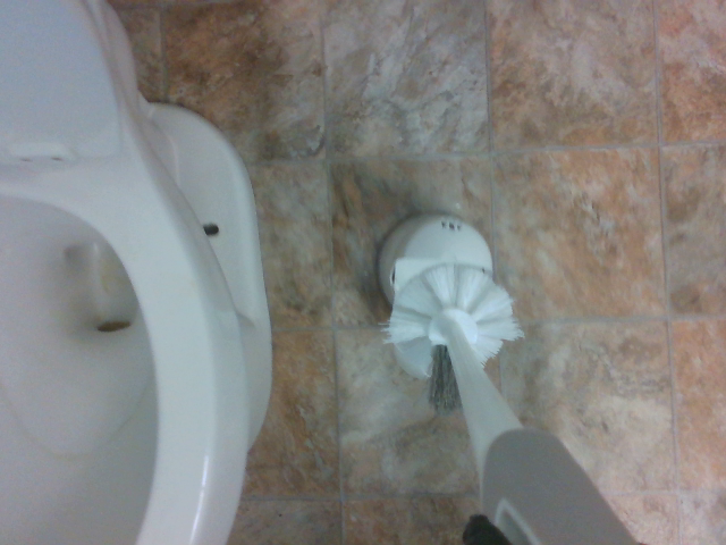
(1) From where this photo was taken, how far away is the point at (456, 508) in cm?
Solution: about 80.7 cm
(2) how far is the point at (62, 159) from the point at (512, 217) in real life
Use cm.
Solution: about 52.6 cm
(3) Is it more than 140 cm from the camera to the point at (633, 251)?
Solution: nope
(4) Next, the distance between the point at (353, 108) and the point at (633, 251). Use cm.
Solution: about 36.9 cm
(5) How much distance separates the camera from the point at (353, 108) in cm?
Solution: about 82.5 cm
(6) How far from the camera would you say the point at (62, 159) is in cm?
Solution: about 43.1 cm
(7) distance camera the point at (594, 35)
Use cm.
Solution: about 81.5 cm
